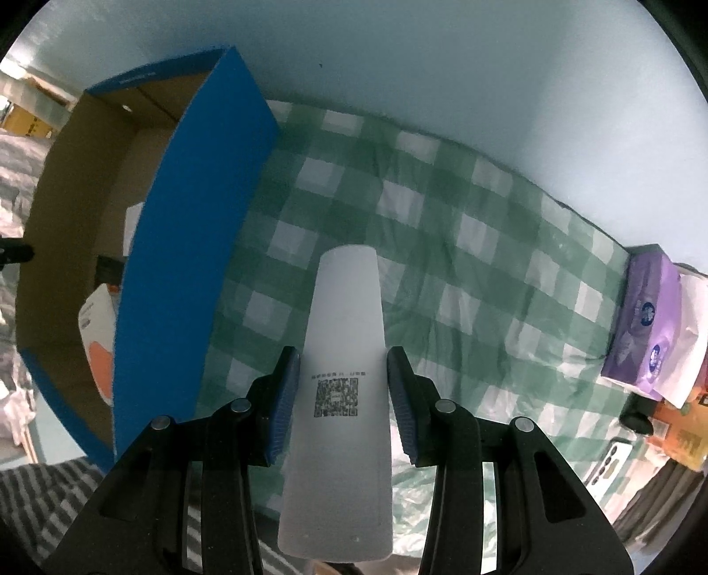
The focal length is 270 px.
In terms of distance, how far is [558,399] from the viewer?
0.162 m

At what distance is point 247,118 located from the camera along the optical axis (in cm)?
16.5

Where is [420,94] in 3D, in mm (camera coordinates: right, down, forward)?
(65, -165, 185)

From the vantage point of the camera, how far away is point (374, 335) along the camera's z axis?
0.120m

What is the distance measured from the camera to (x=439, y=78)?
16.7cm

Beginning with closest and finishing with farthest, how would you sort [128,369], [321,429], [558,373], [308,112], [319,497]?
1. [319,497]
2. [321,429]
3. [128,369]
4. [558,373]
5. [308,112]

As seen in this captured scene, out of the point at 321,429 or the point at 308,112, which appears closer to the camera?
the point at 321,429

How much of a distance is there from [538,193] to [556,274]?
0.069m

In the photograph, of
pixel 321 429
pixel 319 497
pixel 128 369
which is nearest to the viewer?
pixel 319 497

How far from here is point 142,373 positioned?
13.2 cm

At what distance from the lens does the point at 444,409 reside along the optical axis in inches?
2.92

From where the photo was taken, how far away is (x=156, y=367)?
146 mm

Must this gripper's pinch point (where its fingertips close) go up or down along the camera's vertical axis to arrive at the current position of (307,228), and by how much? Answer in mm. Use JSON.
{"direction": "up", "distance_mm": 80}

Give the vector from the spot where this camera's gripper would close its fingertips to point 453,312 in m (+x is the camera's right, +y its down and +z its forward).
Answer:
(0.076, -0.019, 0.052)

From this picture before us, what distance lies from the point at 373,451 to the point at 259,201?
0.623 feet

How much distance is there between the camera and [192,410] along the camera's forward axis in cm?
19.5

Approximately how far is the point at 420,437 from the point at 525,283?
0.539 ft

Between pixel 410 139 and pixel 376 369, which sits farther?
pixel 410 139

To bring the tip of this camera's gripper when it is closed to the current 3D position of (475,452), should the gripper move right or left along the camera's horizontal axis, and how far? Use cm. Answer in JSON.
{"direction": "right", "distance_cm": 3.3}

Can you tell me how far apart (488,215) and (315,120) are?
0.531ft

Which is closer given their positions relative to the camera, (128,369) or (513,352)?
(128,369)

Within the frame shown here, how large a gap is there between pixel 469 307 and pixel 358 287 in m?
0.093

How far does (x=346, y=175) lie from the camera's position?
0.196m

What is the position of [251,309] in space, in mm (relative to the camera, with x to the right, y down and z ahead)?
(-69, 16, 197)

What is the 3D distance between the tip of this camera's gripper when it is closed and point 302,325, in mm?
70

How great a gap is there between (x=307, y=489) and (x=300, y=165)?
210 mm

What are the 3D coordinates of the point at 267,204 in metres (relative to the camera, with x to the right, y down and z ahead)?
(-0.060, -0.065, 0.201)
